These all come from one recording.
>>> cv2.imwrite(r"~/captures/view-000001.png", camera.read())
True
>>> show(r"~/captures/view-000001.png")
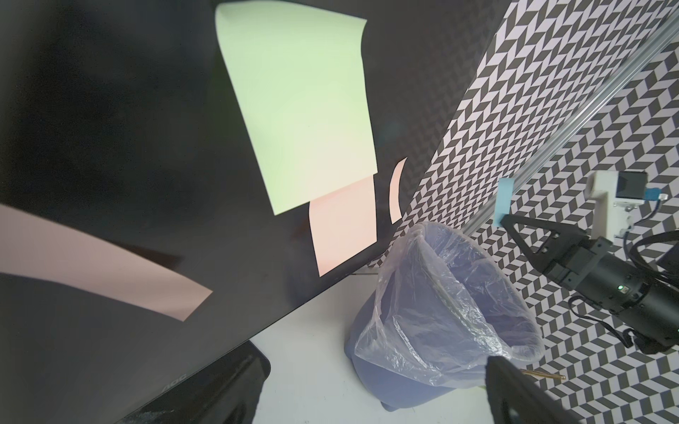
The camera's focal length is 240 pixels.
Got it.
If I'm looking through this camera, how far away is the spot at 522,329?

0.379 metres from the camera.

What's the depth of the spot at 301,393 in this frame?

It's about 0.379 metres away.

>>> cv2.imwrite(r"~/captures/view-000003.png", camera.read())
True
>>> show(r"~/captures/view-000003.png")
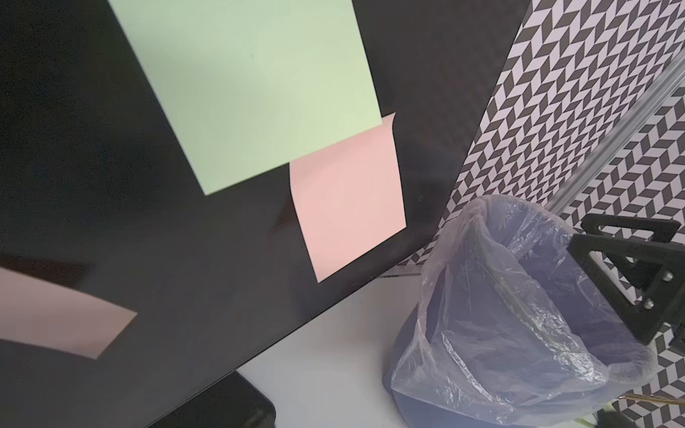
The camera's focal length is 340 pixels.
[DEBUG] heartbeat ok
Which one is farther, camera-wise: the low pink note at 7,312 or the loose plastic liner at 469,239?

The loose plastic liner lies farther out.

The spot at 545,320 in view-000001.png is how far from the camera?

Around 0.635 metres.

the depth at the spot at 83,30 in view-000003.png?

Looks like 0.095 metres.

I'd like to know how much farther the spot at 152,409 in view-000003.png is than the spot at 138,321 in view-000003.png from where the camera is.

Approximately 0.037 metres.

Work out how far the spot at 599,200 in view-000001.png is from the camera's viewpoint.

Somewhere near 0.292 metres.

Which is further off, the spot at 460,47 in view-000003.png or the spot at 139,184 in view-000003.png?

The spot at 460,47 in view-000003.png is farther.

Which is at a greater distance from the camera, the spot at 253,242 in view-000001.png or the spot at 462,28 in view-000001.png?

It would be the spot at 462,28 in view-000001.png.

